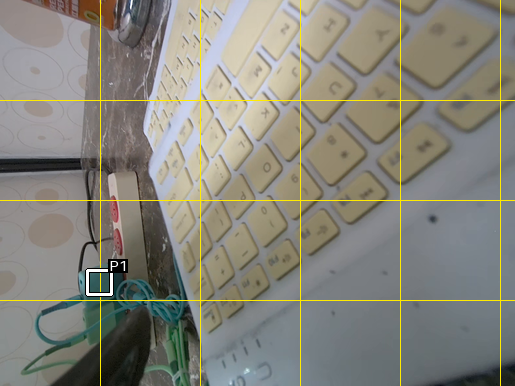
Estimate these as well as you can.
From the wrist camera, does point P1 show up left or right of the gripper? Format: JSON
{"estimate": "left"}
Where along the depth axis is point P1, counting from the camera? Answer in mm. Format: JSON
{"estimate_mm": 282}
